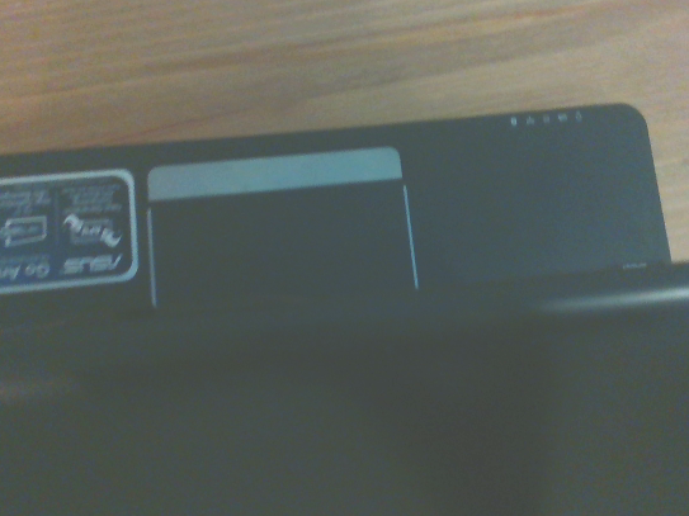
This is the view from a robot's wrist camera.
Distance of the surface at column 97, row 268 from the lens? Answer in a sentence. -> Seen from the camera, the surface at column 97, row 268 lies at a depth of 0.244 m.
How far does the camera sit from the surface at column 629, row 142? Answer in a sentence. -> The camera is separated from the surface at column 629, row 142 by 0.269 m.
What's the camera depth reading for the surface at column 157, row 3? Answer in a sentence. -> From the lens, the surface at column 157, row 3 is about 0.268 m away.
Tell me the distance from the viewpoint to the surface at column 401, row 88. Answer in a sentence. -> Looking through the camera, the surface at column 401, row 88 is about 0.271 m away.
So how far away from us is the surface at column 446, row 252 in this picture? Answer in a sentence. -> The z-distance from the camera to the surface at column 446, row 252 is 0.254 m.
